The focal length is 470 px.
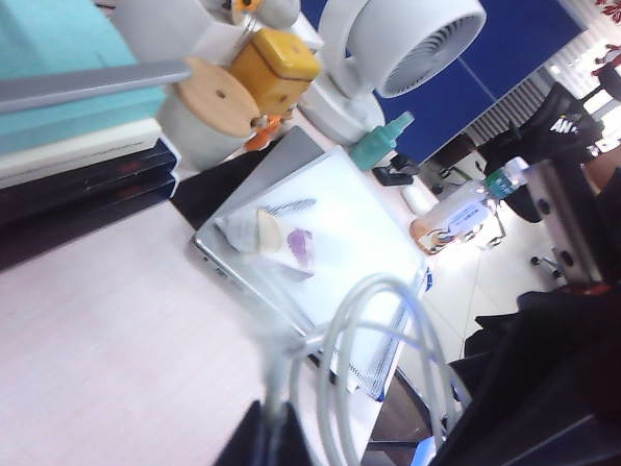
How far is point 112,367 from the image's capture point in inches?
13.71

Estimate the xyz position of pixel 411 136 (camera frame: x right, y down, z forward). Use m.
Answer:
(0.581, -0.561, 2.722)

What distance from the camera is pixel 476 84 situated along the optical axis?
249.0cm

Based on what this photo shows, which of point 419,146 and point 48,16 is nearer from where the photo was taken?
point 48,16

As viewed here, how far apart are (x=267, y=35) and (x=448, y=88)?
222.3 cm

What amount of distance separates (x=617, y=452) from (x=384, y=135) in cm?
68.2

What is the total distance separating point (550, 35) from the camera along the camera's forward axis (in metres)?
2.295

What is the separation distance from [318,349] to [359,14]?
476 mm

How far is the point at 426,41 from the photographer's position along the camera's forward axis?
734mm

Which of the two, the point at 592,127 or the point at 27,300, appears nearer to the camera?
the point at 27,300

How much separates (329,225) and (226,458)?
51.7 centimetres

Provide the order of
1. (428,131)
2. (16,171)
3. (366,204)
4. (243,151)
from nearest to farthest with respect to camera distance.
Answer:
(16,171)
(243,151)
(366,204)
(428,131)

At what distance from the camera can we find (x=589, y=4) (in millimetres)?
3926

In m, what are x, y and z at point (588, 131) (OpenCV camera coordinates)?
(1.973, -0.719, 3.349)

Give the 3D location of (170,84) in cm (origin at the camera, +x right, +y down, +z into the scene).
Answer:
(-13.6, -14.4, 46.2)

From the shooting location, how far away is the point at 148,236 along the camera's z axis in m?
0.435

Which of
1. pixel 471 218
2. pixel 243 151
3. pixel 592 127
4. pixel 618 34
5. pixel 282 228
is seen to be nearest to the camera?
pixel 282 228

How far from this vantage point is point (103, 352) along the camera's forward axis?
35.0cm

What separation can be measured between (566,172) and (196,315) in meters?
0.335

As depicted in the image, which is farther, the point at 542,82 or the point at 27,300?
the point at 542,82

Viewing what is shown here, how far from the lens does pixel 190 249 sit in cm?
45.8

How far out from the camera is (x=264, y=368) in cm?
43.7

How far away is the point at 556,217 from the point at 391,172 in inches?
28.27
